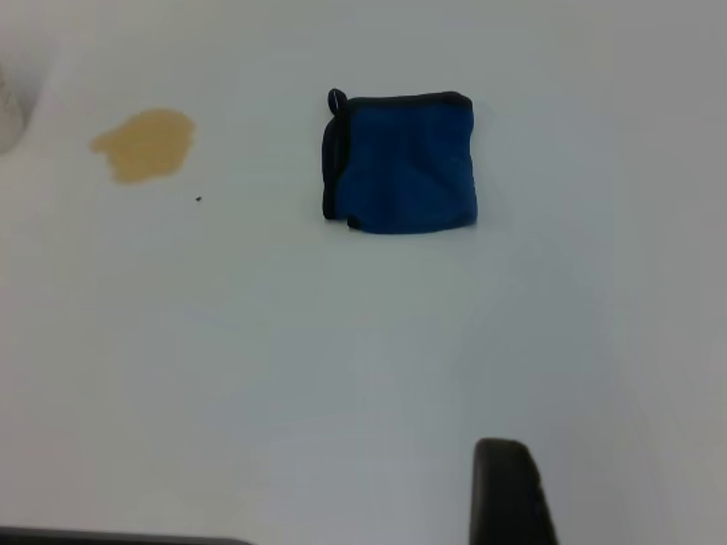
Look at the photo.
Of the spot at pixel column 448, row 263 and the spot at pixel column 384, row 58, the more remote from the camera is the spot at pixel column 384, row 58.
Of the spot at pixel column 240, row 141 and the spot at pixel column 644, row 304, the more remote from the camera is the spot at pixel column 240, row 141.
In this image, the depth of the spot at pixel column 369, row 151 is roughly 59.8 cm.
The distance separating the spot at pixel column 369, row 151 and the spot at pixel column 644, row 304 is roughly 21.7 cm.
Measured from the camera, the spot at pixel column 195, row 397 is 52.4 cm away.
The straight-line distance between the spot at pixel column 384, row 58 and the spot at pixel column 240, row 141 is 13.9 cm.
